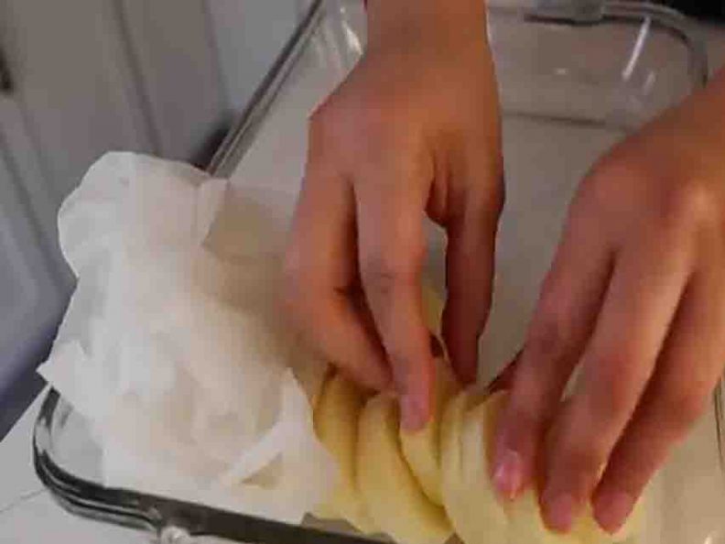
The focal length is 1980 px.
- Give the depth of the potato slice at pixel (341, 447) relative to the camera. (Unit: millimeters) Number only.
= 664
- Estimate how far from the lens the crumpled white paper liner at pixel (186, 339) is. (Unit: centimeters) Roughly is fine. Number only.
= 66
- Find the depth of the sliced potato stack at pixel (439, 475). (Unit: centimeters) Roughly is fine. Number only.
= 65
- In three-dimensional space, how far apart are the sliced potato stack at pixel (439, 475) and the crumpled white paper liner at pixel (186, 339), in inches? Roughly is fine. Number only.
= 4
